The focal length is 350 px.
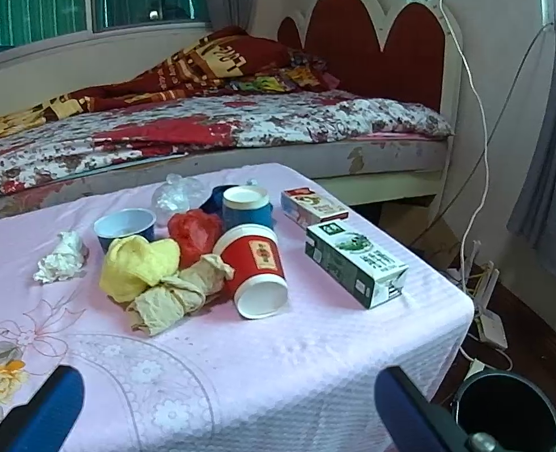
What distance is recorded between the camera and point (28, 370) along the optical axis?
24.6 cm

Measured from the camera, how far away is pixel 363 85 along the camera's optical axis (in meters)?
1.46

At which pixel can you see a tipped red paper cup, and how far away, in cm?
[256,267], 32.6 cm

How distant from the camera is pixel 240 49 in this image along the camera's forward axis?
1546 mm

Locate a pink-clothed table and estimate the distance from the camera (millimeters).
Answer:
(265, 395), 261 millimeters

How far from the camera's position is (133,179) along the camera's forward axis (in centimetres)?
70.8

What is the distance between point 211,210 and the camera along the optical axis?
490 mm

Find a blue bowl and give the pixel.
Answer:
[126,227]

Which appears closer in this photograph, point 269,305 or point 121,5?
point 269,305

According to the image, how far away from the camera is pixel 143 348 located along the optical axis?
29.2cm

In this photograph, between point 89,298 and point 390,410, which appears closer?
point 390,410

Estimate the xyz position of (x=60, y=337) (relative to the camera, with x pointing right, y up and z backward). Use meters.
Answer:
(-0.222, -0.111, -0.291)

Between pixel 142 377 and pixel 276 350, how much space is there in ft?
0.40

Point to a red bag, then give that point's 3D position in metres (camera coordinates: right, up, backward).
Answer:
(194, 230), at (-0.098, -0.005, -0.401)

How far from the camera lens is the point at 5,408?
203 millimetres

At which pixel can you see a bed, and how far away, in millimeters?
(151, 139), 711 millimeters

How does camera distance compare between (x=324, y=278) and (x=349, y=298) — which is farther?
(x=324, y=278)

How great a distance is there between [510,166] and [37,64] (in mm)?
2373

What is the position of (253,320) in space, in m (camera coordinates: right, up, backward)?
(-0.024, -0.093, -0.335)

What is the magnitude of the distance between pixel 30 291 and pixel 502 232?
4.198ft

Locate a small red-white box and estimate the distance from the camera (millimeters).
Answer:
(313,207), 491 millimeters

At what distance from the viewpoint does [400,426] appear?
0.09 metres

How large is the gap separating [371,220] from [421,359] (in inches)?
36.82
